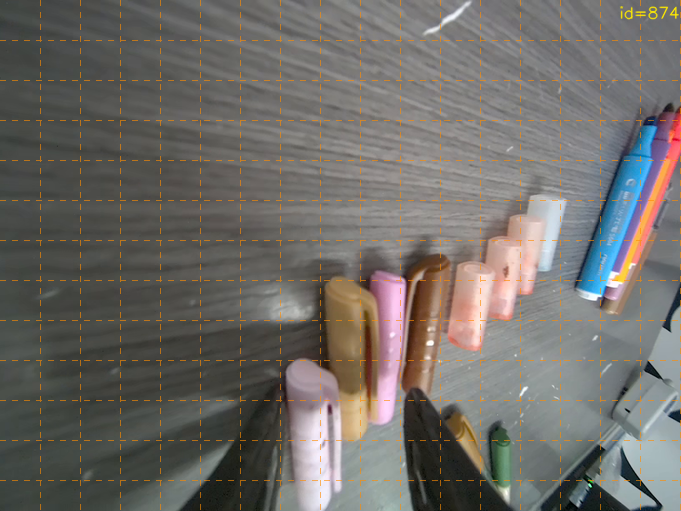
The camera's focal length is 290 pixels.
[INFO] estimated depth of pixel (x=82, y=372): 66 millimeters.
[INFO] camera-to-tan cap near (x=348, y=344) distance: 93 millimeters.
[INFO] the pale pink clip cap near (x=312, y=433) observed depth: 95 millimeters.
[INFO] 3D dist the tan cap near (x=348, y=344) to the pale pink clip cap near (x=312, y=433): 30 millimeters.
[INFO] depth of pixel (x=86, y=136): 55 millimeters.
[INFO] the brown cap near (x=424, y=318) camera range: 112 millimeters.
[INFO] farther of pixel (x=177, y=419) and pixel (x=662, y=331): Pixel (x=662, y=331).
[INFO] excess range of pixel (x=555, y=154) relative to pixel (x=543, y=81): 23 millimeters.
